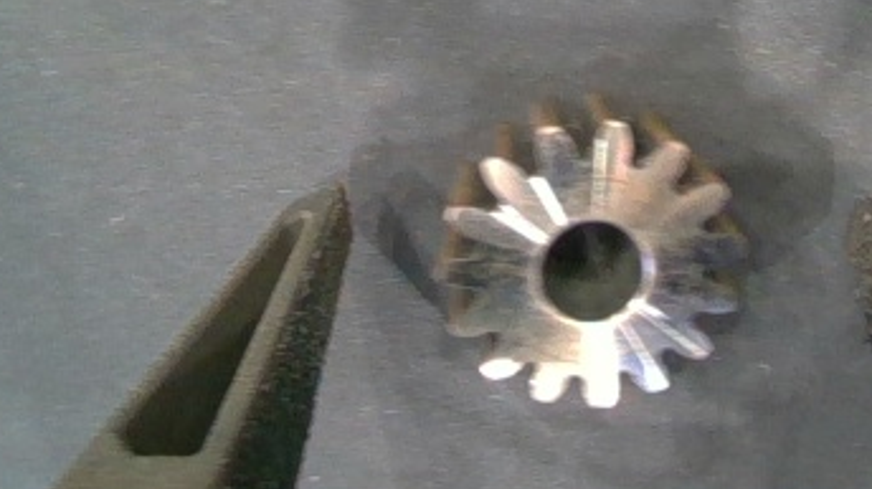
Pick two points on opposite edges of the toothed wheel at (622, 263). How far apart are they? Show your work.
Physical size ≈ 4.0 cm
Edges: (444, 263), (723, 263)
Apparent size = 723 - 444 = 279 px
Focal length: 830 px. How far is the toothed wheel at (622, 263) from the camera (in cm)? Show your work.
Depth = focal length × physical size / apparent size = 830 × 4.0 / 279 = 11.9 cm
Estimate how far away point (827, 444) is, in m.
0.158
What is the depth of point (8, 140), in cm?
13.1
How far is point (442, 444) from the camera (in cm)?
15.4
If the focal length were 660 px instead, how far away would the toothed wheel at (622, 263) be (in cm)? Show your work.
Depth = focal length × physical size / apparent size = 660 × 4.0 / 279 = 9.5 cm
